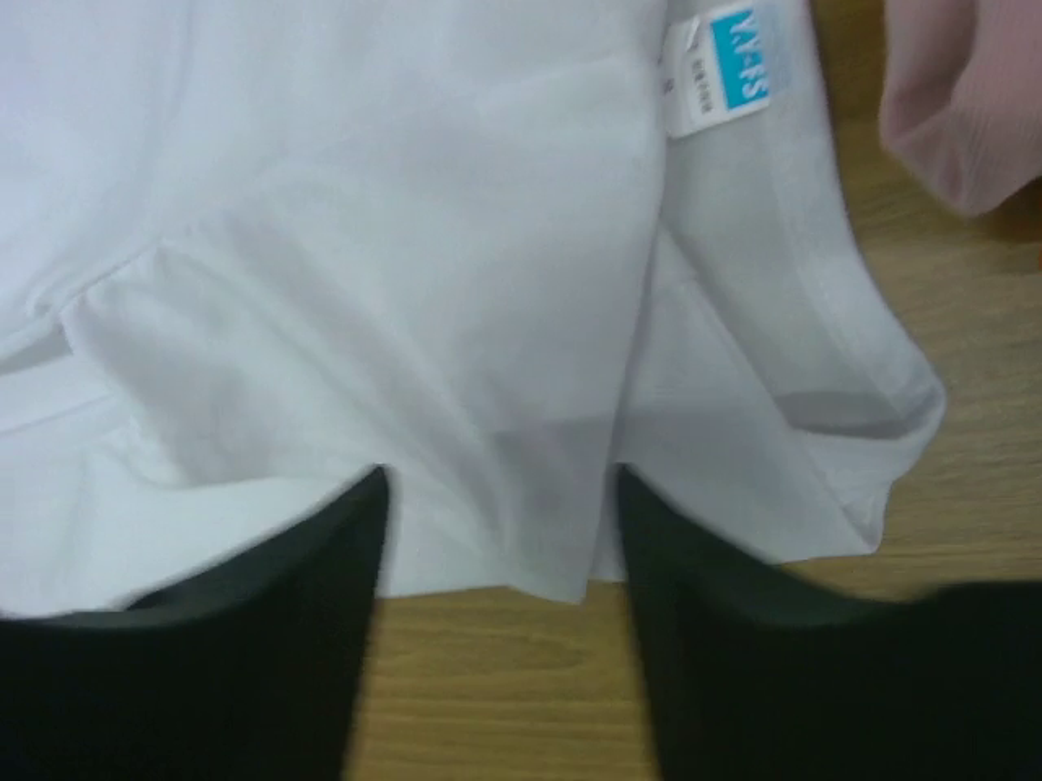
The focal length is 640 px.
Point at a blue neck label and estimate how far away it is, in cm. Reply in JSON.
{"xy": [725, 74], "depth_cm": 15.4}
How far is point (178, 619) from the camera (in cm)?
6.4
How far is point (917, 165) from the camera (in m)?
0.096
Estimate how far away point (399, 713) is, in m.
0.234
